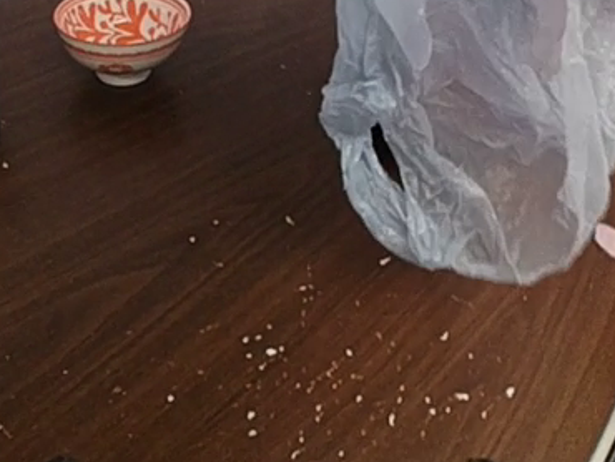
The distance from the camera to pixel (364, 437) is 28 centimetres.
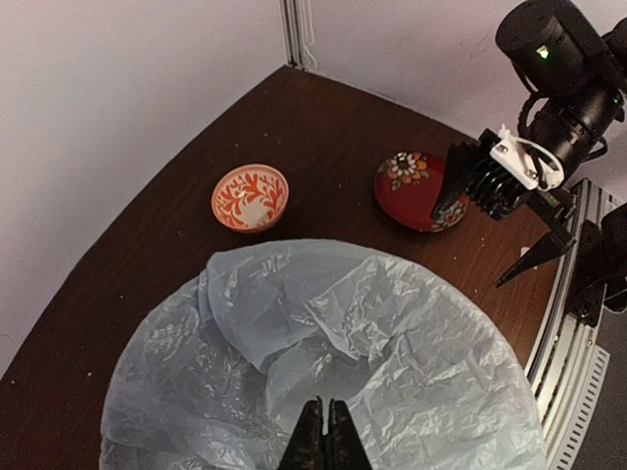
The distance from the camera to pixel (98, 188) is 48 centimetres.
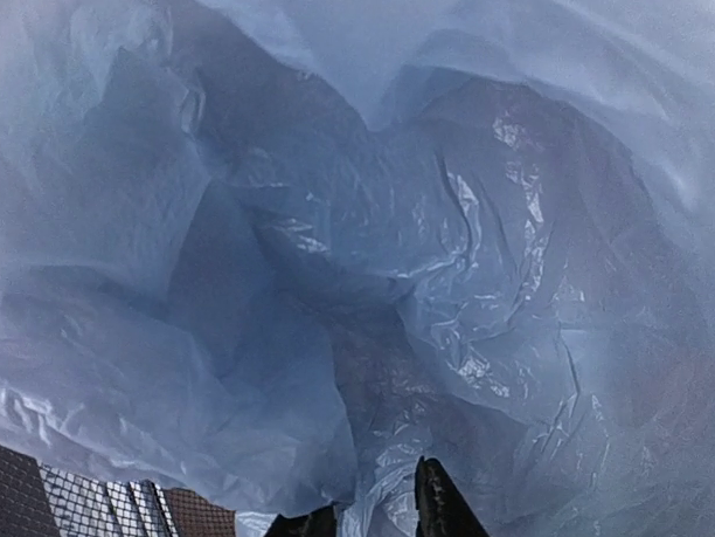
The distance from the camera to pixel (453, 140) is 17 centimetres.
